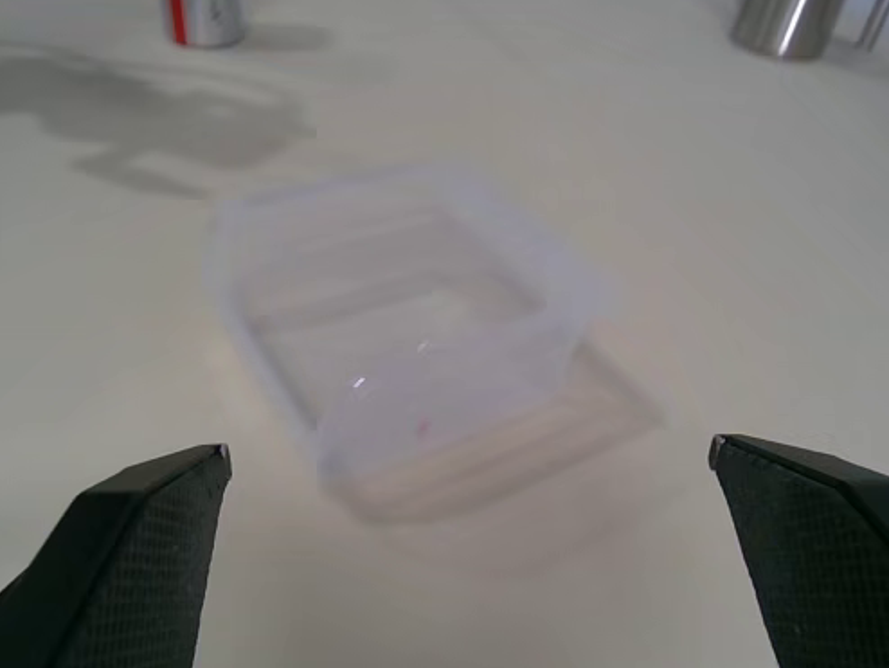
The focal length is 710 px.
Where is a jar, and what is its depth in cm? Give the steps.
Position in the image: (202, 8)
Edges: (166, 9), (240, 9)
Span in pixels = 240 - 166 = 74 px
True span ≈ 4.6 cm
Depth = focal length * true span / span in pixels = 710 * 4.6 / 74 = 44.1 cm
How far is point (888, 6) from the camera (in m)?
0.587
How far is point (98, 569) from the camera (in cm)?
6.4
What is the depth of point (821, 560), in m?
0.077
